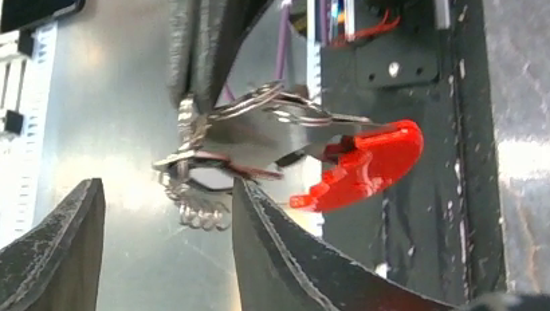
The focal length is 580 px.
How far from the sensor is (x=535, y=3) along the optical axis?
509 millimetres

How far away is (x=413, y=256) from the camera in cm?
49.7

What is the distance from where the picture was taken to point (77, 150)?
0.655 meters

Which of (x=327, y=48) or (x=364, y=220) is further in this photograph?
(x=327, y=48)

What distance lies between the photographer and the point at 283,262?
0.094 m

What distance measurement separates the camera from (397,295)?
0.081 meters

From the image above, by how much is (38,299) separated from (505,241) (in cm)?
45.4

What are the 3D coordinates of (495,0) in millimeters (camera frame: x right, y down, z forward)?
(184, -133, 521)

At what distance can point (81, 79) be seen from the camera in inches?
26.71

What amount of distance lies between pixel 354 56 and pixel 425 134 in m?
0.097

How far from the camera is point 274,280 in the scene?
88 mm

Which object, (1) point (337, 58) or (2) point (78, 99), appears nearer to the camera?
(1) point (337, 58)

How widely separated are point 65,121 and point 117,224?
0.515ft

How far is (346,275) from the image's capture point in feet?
0.294

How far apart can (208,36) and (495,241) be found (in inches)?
15.49

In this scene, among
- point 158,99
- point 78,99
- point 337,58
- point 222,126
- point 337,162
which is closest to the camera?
point 222,126

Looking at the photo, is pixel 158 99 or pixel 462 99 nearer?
pixel 462 99

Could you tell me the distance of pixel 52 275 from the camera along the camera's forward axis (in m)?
0.083

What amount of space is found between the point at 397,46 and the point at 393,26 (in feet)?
0.063

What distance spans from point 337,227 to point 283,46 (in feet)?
0.610

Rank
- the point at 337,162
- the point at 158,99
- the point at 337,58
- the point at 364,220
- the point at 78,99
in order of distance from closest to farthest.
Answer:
the point at 337,162 < the point at 364,220 < the point at 337,58 < the point at 158,99 < the point at 78,99

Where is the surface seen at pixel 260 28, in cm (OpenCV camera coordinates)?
(-1.6, -13.1, 59.7)

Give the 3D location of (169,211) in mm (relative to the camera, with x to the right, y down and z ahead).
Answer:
(-109, 57, 590)
